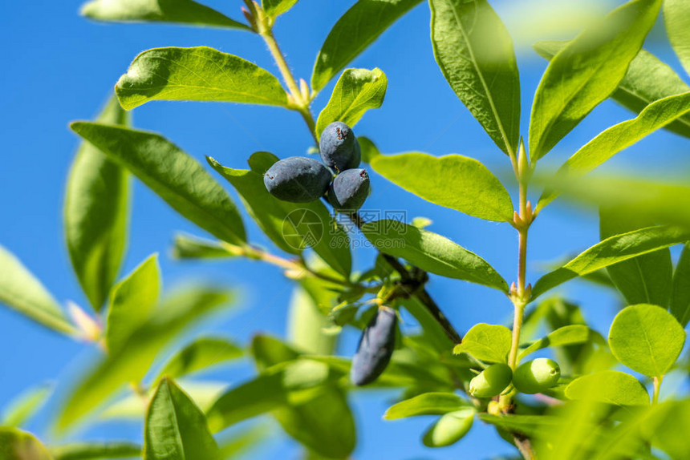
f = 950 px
- Longest visible extent of the elongated blue berry at pixel (297, 179)?
- 1.5 cm
- Before I do anything, I need to know how wide the elongated blue berry at pixel (297, 179) is.
- 1.0 cm
- How far is the cluster of blue berries at pixel (321, 175) from where the picture was taken?
(A) 21.7 cm (B) 43.4 cm (C) 10.9 cm (D) 86.8 cm
- (A) 21.7 cm
- The cluster of blue berries at pixel (321, 175) — how wide is it in reality?
(A) 1.1 cm (B) 2.2 cm
- (B) 2.2 cm
- What is the longest dimension of the green leaf at pixel (98, 214)?
(A) 6.1 cm (B) 2.9 cm
- (A) 6.1 cm
- farther from camera: the green leaf at pixel (98, 214) or the elongated blue berry at pixel (297, 179)?
(A) the green leaf (B) the elongated blue berry
- (A) the green leaf
- what depth is the green unripe berry at pixel (536, 375) at
(A) 19.8 cm (B) 9.9 cm
- (A) 19.8 cm
